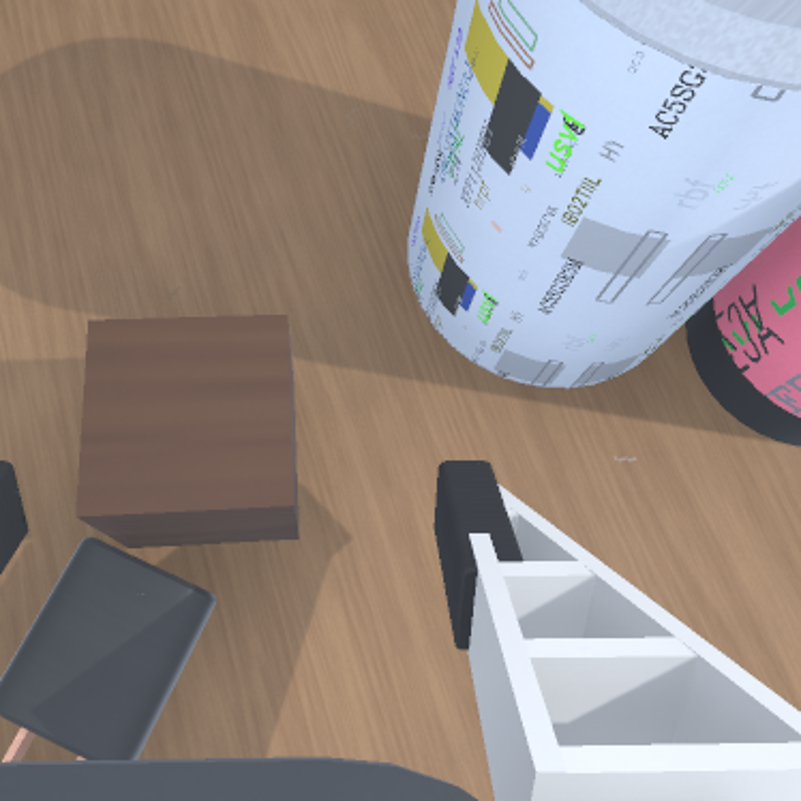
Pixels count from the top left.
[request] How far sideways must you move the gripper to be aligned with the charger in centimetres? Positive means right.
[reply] -2.6
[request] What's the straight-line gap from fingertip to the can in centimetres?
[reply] 9.2
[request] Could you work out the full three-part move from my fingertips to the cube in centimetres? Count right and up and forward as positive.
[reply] [-0.7, 1.4, 0.1]
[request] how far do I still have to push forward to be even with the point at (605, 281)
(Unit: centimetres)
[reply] 0.7
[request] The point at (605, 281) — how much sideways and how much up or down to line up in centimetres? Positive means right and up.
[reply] [7.0, 4.1]
